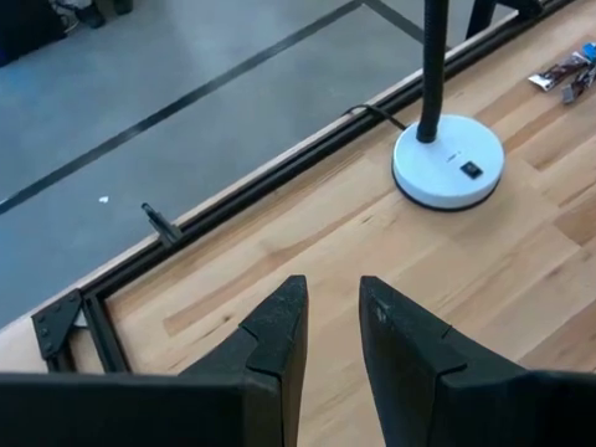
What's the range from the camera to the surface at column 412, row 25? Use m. 1.967 meters
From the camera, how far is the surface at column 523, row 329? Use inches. 15.5 inches
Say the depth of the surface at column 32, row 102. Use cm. 220.3 centimeters
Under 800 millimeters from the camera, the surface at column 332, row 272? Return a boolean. true
